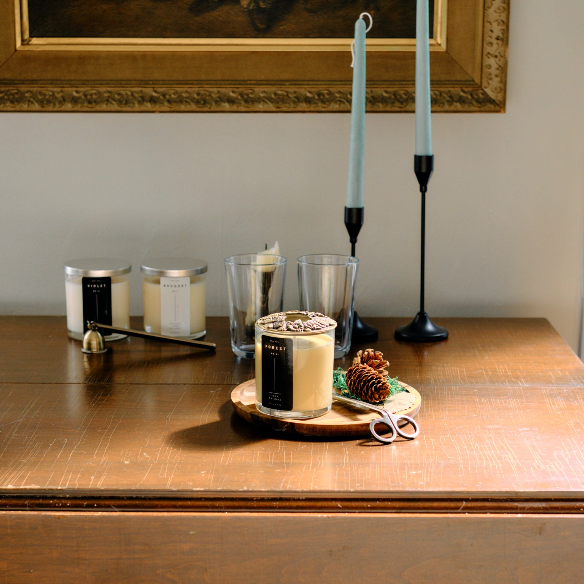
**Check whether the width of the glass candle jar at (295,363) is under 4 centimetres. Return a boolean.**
False

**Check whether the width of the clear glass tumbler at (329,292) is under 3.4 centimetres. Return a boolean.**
False

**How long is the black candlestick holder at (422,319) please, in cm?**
~23.7 centimetres

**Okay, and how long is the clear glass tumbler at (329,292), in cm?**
~12.4 centimetres

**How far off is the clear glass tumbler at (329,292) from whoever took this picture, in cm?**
~118.8 centimetres

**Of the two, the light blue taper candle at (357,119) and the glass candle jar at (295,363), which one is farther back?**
The light blue taper candle

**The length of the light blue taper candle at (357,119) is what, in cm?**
~22.8 centimetres

